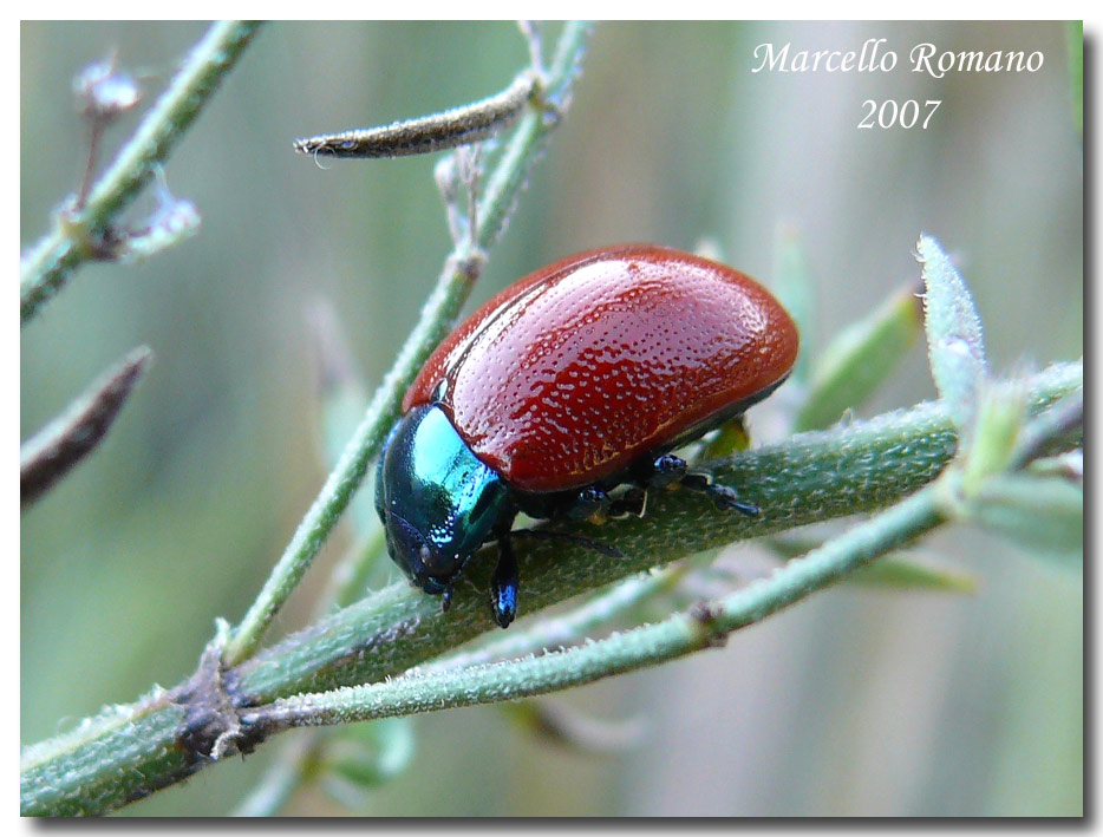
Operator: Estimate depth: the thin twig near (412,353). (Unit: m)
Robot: 0.031 m
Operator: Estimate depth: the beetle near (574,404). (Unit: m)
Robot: 0.035 m
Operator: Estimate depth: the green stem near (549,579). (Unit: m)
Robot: 0.031 m
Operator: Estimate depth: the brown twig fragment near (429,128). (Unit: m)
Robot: 0.029 m
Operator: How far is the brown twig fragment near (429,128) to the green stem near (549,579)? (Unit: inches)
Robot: 0.4 in
